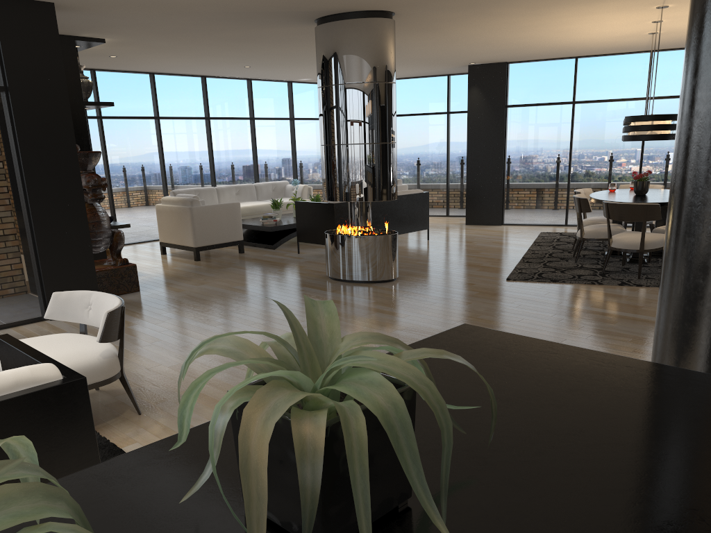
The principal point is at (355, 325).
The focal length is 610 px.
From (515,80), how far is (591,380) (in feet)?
34.5

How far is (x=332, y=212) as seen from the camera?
26.7ft

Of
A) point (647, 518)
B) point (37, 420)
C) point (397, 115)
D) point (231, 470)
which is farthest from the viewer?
point (397, 115)

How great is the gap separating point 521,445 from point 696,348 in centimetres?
142

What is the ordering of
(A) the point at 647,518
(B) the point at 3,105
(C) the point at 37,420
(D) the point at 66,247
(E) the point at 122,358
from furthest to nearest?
1. (D) the point at 66,247
2. (B) the point at 3,105
3. (E) the point at 122,358
4. (C) the point at 37,420
5. (A) the point at 647,518

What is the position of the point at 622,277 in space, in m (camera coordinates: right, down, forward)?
(2.87, -0.52, 6.58)

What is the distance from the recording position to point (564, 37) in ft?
26.2

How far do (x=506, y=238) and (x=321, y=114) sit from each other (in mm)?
4171

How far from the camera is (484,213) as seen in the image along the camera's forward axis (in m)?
11.1

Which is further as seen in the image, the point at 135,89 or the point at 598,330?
the point at 135,89

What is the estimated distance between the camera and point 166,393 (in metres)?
3.89

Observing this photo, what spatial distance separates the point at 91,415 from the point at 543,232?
9.00 metres

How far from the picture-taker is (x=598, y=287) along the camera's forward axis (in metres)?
6.24

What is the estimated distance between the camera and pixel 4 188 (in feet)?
17.5

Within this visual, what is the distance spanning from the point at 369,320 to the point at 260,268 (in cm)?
294

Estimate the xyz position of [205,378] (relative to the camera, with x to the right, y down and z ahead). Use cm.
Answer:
(-16, 6, 64)

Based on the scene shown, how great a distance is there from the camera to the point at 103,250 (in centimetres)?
668

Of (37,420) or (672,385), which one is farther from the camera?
(37,420)

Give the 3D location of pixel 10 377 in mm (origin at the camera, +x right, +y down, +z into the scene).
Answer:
(-1111, 170, 1976)

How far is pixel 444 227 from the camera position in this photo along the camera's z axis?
1100cm

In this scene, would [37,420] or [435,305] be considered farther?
[435,305]

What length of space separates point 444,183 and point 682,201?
10.9 meters

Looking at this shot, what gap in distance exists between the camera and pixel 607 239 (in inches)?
283
